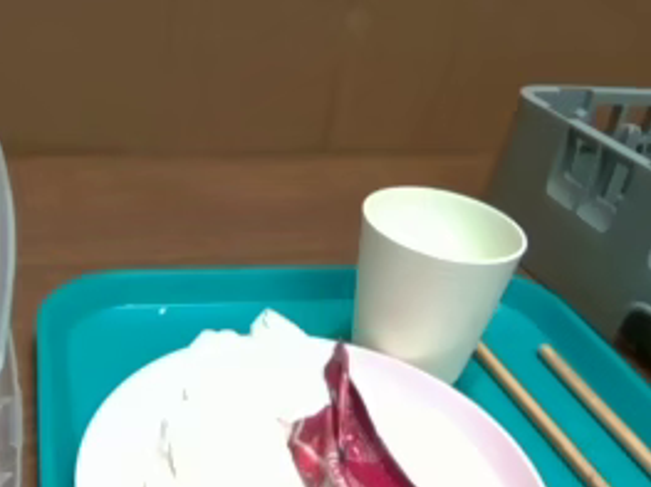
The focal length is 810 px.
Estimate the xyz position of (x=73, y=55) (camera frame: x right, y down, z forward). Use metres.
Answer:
(-0.183, -0.136, 0.567)

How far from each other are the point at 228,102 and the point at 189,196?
0.328 ft

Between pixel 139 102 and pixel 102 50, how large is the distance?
0.161ft

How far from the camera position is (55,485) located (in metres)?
0.299

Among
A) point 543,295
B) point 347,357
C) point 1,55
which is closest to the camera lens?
point 347,357

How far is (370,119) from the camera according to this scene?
69.1 cm

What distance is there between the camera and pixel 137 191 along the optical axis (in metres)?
0.566

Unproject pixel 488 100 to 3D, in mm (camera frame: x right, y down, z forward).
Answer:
(141, -126, 729)

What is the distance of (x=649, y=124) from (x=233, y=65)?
0.322 meters

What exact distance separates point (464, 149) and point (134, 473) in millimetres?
508

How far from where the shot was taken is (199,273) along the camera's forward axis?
1.454 ft

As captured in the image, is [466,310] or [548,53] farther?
[548,53]

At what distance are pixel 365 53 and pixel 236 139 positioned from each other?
125 mm

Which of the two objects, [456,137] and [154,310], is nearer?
[154,310]

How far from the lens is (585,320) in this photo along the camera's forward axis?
0.520m

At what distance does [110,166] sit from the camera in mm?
595

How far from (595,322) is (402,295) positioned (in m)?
0.187

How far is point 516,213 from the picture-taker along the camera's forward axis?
57.9cm

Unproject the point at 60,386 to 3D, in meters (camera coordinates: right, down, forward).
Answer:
(-0.123, 0.066, 0.359)

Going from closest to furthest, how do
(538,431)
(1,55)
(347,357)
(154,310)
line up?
(347,357), (538,431), (154,310), (1,55)

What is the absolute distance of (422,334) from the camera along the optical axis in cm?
38.6

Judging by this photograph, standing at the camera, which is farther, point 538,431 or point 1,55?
point 1,55

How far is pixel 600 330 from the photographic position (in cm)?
50.8
